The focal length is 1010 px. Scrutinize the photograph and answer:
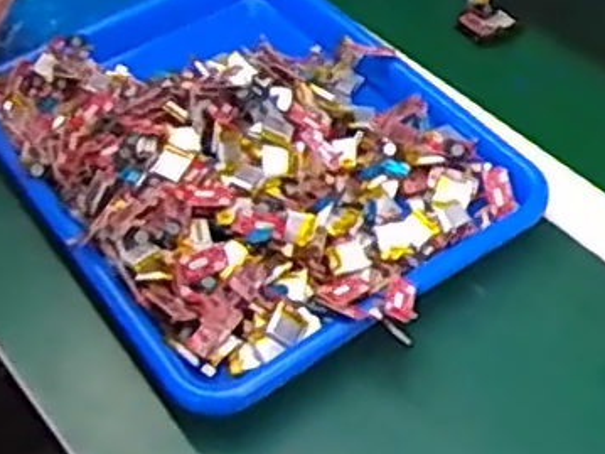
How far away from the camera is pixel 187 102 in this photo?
1.975 ft

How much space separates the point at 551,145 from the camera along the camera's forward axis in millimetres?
749

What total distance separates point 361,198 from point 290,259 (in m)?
0.063

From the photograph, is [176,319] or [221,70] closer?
[176,319]

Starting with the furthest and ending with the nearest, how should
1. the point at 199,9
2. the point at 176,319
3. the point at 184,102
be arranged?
the point at 199,9 → the point at 184,102 → the point at 176,319

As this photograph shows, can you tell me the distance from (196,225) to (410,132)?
0.484 feet

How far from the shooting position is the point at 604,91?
737 millimetres

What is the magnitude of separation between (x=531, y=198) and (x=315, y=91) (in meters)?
0.151

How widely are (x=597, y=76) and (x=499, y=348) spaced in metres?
0.265

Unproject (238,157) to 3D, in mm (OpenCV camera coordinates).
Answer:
(-38, -42, 612)

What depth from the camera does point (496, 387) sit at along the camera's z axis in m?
0.567

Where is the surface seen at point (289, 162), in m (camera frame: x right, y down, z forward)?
(-0.008, -0.038, 0.603)

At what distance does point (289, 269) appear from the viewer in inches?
22.06

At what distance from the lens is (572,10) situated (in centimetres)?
116.6

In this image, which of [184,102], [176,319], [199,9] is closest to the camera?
[176,319]

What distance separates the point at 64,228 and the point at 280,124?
13.9 centimetres

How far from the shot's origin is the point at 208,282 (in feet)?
1.817

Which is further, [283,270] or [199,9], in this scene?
[199,9]

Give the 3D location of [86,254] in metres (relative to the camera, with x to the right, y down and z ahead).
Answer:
(-0.119, 0.015, 0.570)

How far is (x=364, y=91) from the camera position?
673 millimetres

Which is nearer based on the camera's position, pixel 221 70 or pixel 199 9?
pixel 221 70

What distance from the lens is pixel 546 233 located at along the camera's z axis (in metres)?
0.574

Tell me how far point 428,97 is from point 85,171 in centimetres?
21.6
